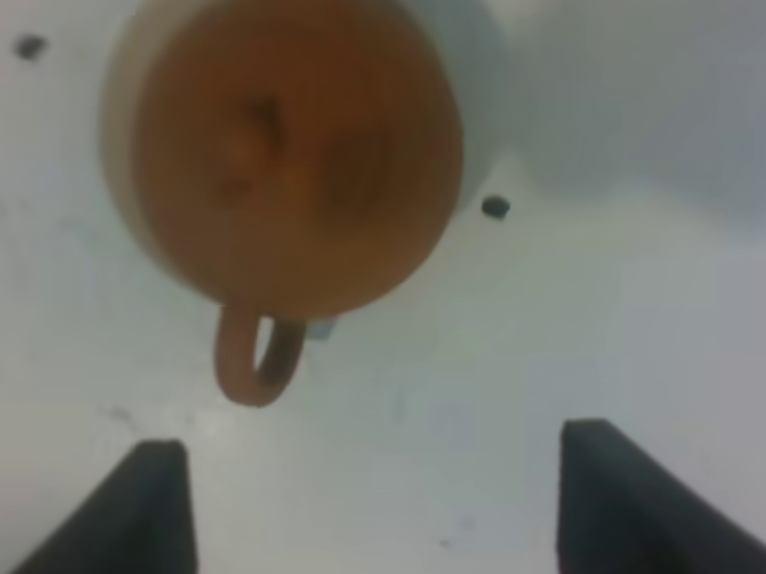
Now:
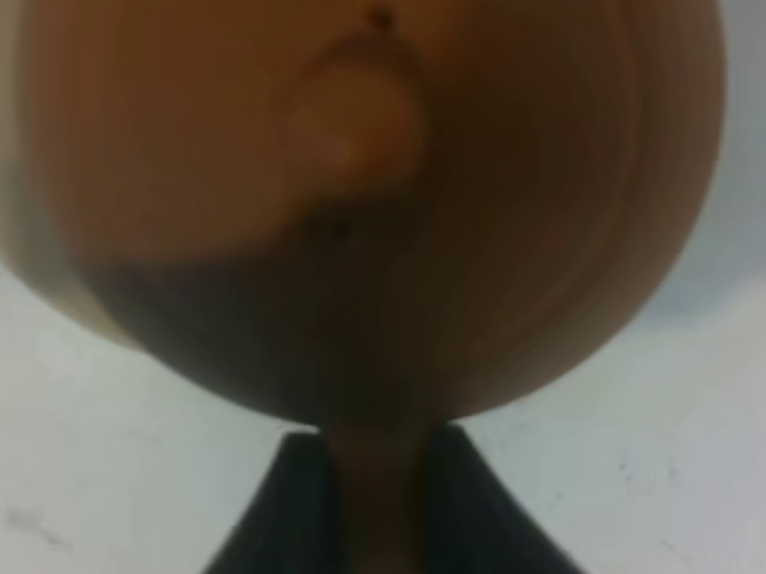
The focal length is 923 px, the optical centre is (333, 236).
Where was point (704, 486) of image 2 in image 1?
[534, 428]
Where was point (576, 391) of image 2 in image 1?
[453, 357]
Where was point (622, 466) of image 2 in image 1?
[481, 410]
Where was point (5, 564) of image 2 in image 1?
[105, 438]
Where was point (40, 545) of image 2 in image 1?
[126, 428]
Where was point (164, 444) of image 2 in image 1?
[204, 369]
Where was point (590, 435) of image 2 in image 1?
[461, 386]
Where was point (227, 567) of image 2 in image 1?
on the gripper
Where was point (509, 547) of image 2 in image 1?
on the gripper
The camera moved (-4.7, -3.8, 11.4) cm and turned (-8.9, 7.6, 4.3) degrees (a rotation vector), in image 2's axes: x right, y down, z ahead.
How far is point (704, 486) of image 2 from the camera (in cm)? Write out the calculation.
Match in image 1: (534, 428)
Lens distortion: small
Without the rotation = (534, 428) rotated by (8.9, -7.6, -4.3) degrees = (414, 269)
Disparity in x = 414 - 704 = -290 px
Pixels from centre = 414 - 333 = 81 px
Depth = (focal length * move right - pixels from centre * move ahead) / disparity = (923 * (-4.7) - 81 * 11.4) / (-290) = (-4338.1 - 923.4) / (-290) = -5261.5 / (-290) = 18.1 cm
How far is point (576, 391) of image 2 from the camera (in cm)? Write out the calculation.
Match in image 1: (453, 357)
Lens distortion: small
Without the rotation = (453, 357) rotated by (8.9, -7.6, -4.3) degrees = (333, 208)
Disparity in x = 333 - 576 = -243 px
Pixels from centre = 333 - 333 = 0 px
Depth = (focal length * move right - pixels from centre * move ahead) / disparity = (923 * (-4.7) - 0 * 11.4) / (-243) = (-4338.1 - 0) / (-243) = -4338.1 / (-243) = 17.9 cm
